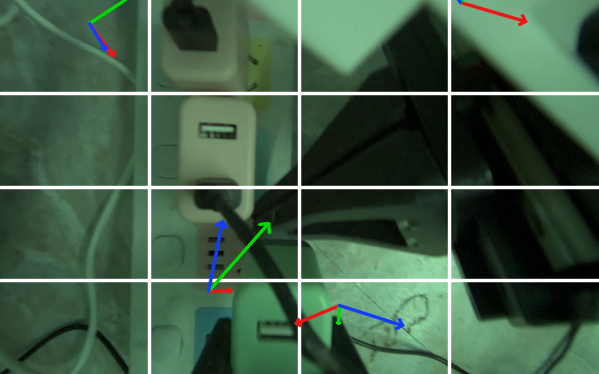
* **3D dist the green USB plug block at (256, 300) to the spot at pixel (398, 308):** 5.7 inches.
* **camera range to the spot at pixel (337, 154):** 3.6 inches.
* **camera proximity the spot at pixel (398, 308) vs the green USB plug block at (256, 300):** The green USB plug block at (256, 300).
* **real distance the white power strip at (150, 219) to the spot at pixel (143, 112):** 2.1 inches.
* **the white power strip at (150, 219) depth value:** 5.6 inches.
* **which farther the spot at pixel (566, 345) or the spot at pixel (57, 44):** The spot at pixel (566, 345).
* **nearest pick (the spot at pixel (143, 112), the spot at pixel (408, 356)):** The spot at pixel (143, 112).
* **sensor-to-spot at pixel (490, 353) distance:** 7.5 inches.
